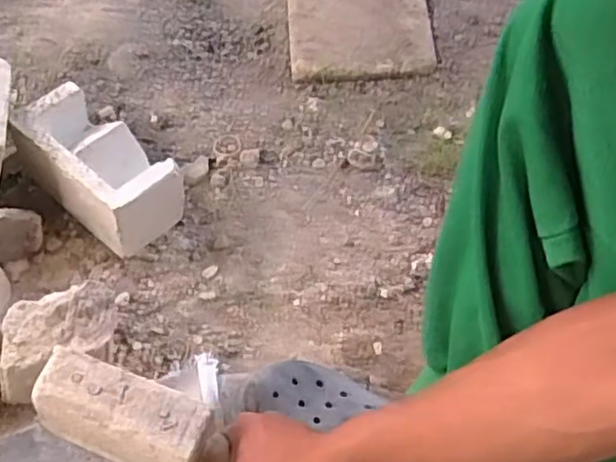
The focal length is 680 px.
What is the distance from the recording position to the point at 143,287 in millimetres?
776

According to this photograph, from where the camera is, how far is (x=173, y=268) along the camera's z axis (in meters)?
0.795

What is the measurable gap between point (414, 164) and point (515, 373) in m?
0.516

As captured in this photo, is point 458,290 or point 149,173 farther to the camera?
point 149,173

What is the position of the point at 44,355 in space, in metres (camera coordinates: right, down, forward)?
(-0.252, 0.118, 0.632)

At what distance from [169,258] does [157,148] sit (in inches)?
6.60

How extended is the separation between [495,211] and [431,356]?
0.141m

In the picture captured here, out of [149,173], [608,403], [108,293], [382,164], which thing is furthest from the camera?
[382,164]

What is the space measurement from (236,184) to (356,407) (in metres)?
0.341

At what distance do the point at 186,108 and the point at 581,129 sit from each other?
0.641 metres

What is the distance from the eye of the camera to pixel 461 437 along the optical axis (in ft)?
1.363

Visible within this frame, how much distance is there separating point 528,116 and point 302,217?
466 millimetres

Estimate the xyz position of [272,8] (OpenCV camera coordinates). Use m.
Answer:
(-0.055, -0.337, 1.022)

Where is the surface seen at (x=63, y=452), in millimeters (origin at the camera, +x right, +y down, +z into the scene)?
(-217, 197, 588)

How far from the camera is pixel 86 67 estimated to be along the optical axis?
3.041 feet

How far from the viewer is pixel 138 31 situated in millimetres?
1002

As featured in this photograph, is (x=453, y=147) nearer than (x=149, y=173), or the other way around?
(x=149, y=173)

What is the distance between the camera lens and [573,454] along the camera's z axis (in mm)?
386

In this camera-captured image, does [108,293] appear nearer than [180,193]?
Yes

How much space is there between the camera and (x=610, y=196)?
0.385m

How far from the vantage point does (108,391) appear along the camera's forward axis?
51.3cm

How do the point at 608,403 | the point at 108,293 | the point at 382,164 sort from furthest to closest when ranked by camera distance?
the point at 382,164 > the point at 108,293 > the point at 608,403

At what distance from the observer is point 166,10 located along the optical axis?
1.056 meters
